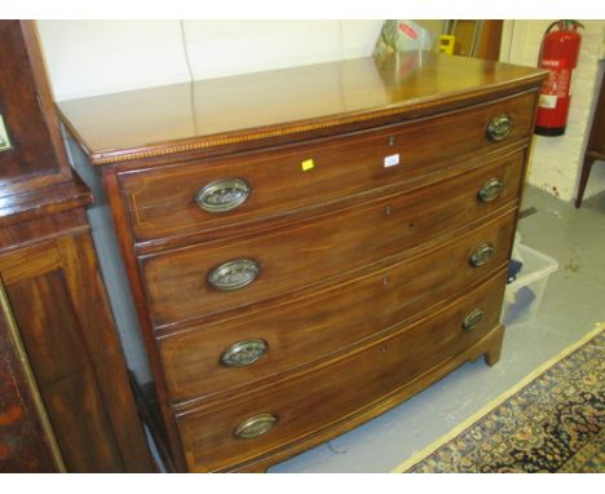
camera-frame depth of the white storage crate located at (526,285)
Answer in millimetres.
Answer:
2645 mm
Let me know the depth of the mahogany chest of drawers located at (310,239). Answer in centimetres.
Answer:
178.3 cm
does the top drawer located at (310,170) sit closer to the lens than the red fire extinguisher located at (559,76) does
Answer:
yes
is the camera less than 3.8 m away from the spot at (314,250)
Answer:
yes
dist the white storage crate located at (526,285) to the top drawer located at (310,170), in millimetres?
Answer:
1249 mm
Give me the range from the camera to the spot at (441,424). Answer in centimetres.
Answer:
229.4 cm
